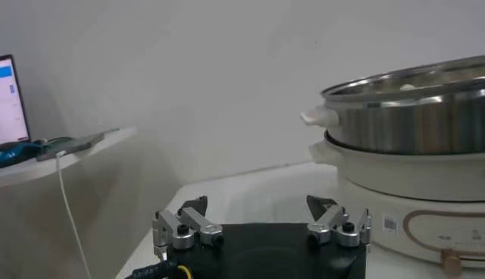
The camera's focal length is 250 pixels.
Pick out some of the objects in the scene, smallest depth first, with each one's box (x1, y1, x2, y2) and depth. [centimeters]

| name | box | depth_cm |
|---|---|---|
| stainless steel steamer pot | [302, 56, 485, 155] | 24.1 |
| white electric cooker | [302, 56, 485, 275] | 26.9 |
| gray flat device | [36, 133, 105, 161] | 43.0 |
| blue object | [0, 143, 43, 168] | 43.2 |
| laptop | [0, 55, 31, 144] | 65.7 |

